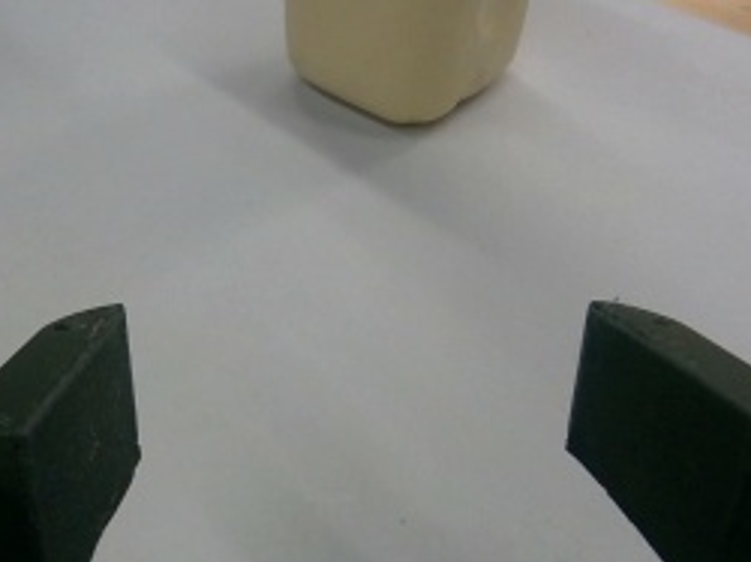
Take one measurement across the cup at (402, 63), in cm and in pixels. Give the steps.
Actual span ~ 9.2 cm
Opposite edges: (292, 63), (509, 63)
Span in the image = 509 - 292 = 217 px
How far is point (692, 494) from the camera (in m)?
0.08
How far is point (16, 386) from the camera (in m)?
0.08
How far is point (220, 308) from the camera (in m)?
0.22
